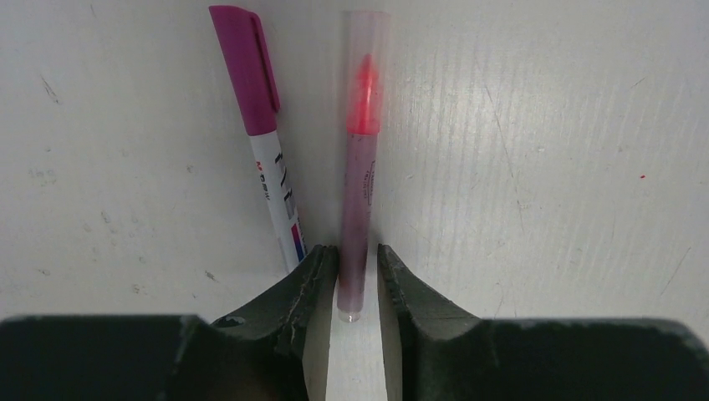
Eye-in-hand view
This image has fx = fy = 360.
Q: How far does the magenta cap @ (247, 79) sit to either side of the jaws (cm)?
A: The left-right offset of the magenta cap @ (247, 79) with respect to the end effector is 3.6 cm to the left.
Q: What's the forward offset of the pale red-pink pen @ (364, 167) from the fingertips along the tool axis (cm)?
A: The fingertips would come level with the pale red-pink pen @ (364, 167) after a forward move of 1.6 cm.
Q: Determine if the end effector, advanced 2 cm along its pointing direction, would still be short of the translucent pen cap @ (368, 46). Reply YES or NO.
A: YES.
